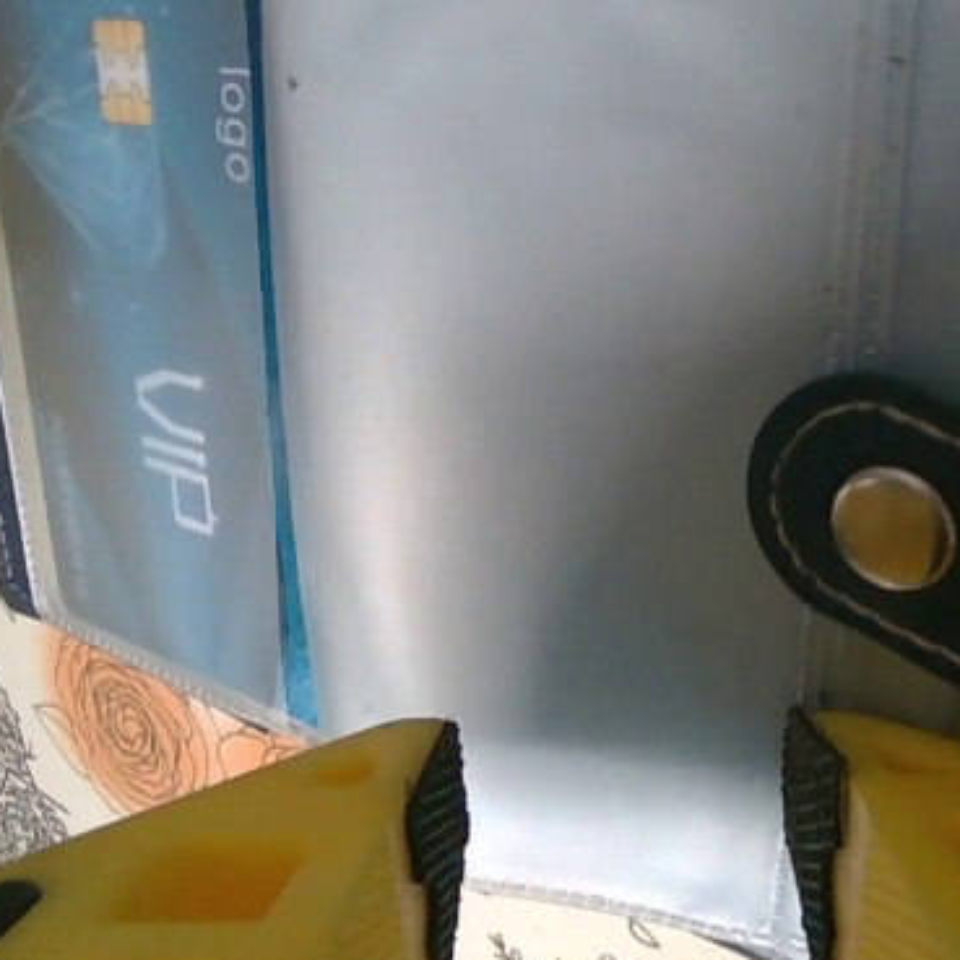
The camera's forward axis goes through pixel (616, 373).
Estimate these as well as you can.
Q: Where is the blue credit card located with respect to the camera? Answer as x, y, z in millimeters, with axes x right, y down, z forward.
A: (-53, -32, 108)
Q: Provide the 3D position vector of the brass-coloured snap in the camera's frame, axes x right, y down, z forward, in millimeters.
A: (20, 11, 71)
